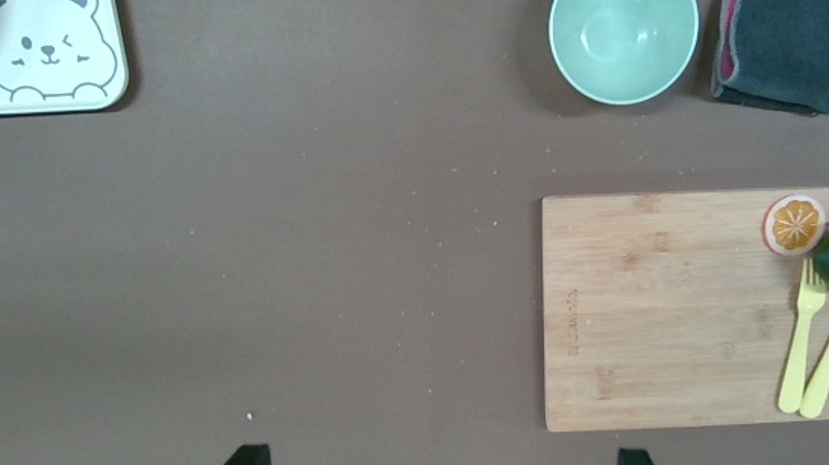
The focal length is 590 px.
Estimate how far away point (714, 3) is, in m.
0.514
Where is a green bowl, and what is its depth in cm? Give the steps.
Pixel: (625, 8)
Edges: (549, 25), (697, 25)
Apparent size = 697 - 549 = 148 px
Real size ≈ 11.9 cm
Depth = focal length · real size / apparent size = 590 · 11.9 / 148 = 47.4 cm
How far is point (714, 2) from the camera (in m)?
0.514
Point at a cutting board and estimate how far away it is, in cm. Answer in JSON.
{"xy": [669, 300], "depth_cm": 56.3}
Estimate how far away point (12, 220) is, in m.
0.557
